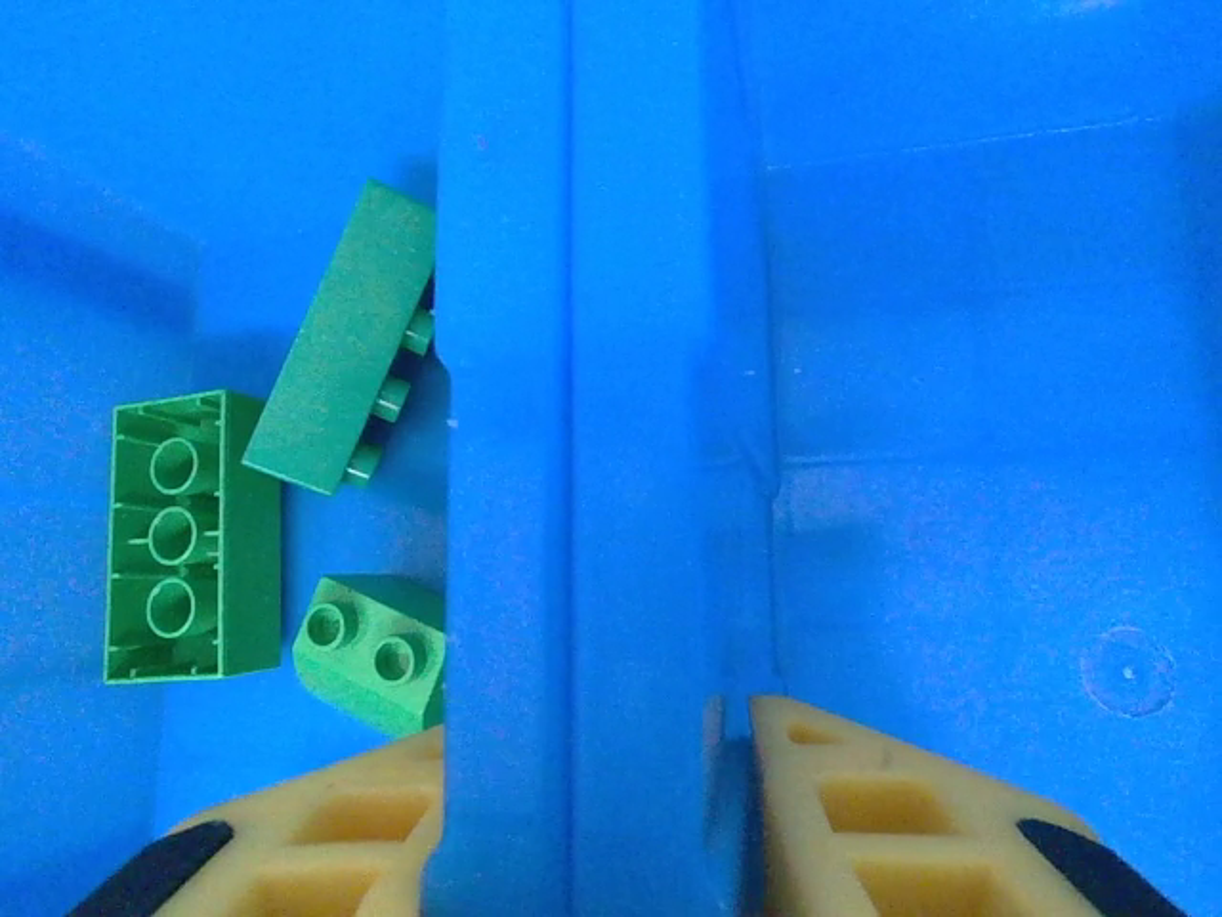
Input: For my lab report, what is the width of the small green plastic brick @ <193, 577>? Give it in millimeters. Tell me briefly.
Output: roughly 37 mm
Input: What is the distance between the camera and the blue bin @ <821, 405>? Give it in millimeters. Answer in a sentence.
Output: That's 157 mm.
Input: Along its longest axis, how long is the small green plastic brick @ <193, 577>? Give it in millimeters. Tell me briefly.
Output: Maybe 63 mm.
